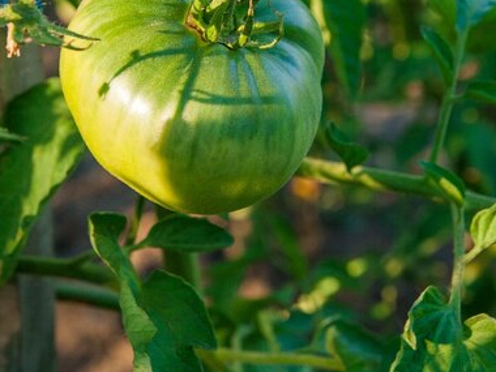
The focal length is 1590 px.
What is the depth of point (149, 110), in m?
0.458
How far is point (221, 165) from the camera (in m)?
0.460
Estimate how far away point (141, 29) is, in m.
0.469
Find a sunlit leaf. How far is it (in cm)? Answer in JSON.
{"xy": [18, 187], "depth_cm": 55.3}
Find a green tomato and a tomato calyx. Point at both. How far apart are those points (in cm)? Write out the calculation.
Green tomato: pixel (191, 88), depth ≈ 46.0 cm
Tomato calyx: pixel (227, 7), depth ≈ 46.5 cm
Gap in the image plane ≈ 2.6 cm
Depth gap = 46.5 - 46.0 = 0.5 cm
Straight-line distance = sqrt(gap in the image plane^2 + depth gap^2) = sqrt(2.6^2 + 0.5^2) = 2.6 cm
